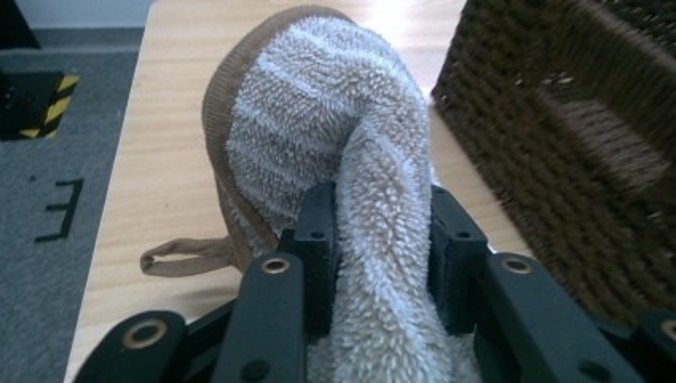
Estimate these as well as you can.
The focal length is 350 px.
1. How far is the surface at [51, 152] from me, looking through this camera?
101.5 centimeters
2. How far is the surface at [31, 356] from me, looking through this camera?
69.5 centimeters
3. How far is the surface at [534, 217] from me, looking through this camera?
21.5 centimeters
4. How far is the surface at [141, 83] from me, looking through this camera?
29.0 centimeters
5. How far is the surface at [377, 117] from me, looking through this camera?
8.9 centimeters
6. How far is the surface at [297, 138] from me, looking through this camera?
9.4 centimeters
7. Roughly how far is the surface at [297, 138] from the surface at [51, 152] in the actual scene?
124.9 centimeters
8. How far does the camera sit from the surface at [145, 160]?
23.8 centimeters
